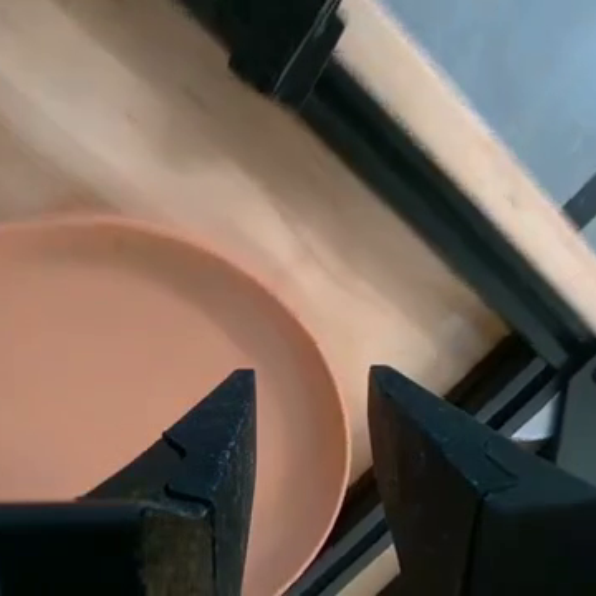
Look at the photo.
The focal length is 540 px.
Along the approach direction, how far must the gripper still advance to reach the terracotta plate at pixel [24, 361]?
Around 0.081 m

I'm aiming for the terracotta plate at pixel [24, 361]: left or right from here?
Left

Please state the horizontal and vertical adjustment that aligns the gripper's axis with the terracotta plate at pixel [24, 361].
Left 0.099 m, then down 0.035 m

